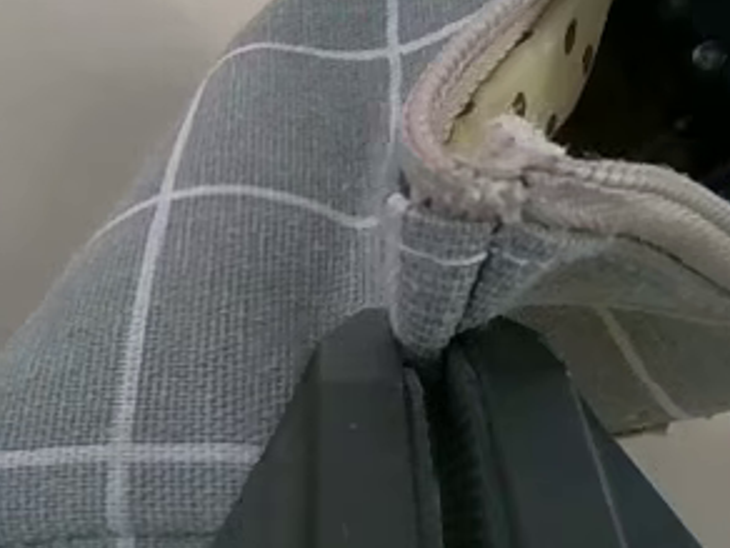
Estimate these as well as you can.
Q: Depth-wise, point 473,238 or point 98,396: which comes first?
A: point 473,238
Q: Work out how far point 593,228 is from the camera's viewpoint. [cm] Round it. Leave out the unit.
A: 8
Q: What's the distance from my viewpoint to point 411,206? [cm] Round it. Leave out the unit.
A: 8
